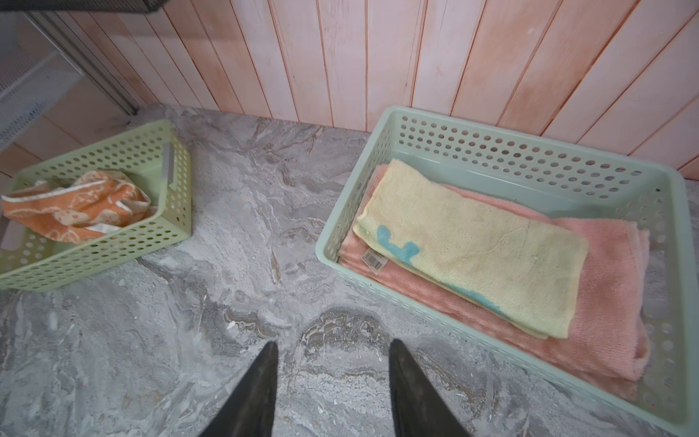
- Would someone who claims the pink towel at (612,283) lies right of the image centre be mistaken?
Options: no | yes
- no
- Which side should I shove the pink towel at (612,283) from, left or right, so it slides out of the frame across the closer side edge?
Options: right | left
- left
